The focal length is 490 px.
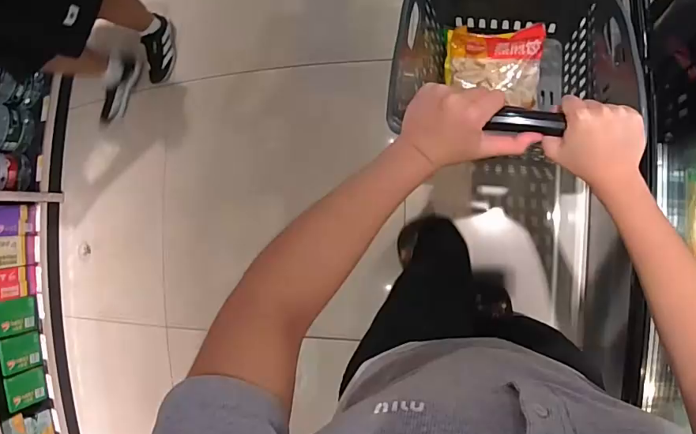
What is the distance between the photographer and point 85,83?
144.4 cm

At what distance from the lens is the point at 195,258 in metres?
1.395

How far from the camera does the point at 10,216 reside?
1375 millimetres

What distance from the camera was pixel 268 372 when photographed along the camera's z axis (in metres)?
0.295

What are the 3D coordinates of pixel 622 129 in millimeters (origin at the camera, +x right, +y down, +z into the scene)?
(242, -87, 385)

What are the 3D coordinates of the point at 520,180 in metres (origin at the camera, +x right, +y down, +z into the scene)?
(0.441, -0.102, 1.202)

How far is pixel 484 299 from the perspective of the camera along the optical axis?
45.81 inches

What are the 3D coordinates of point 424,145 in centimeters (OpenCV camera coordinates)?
(7.0, -6.7, 44.8)

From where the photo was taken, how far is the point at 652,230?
0.362 meters

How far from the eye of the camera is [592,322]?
1.106 meters

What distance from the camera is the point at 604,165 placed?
39.2cm

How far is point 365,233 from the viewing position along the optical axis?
41.3cm

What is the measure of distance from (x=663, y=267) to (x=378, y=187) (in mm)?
256
